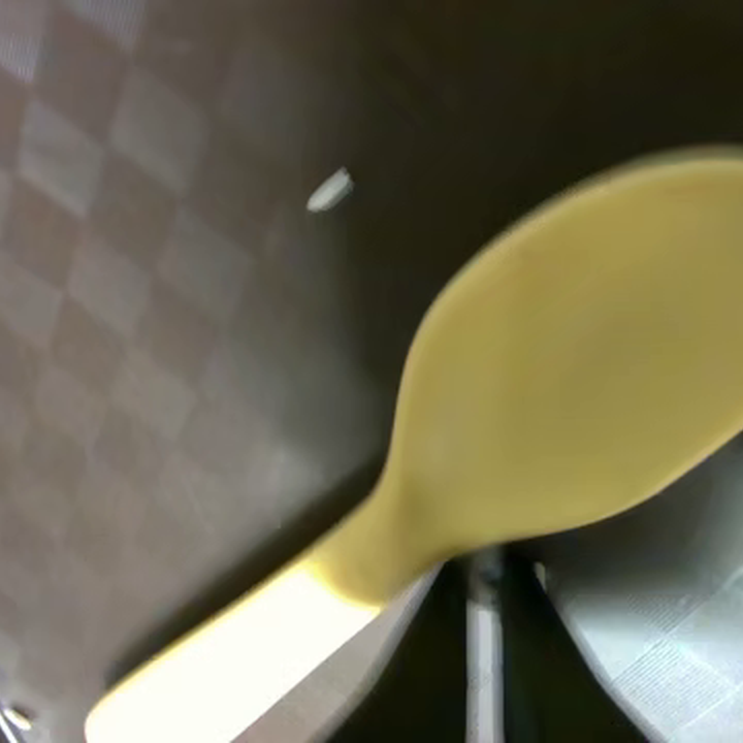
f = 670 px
(1) Please say whether the yellow spoon lies to the right of the robot's hand.
Solution: yep
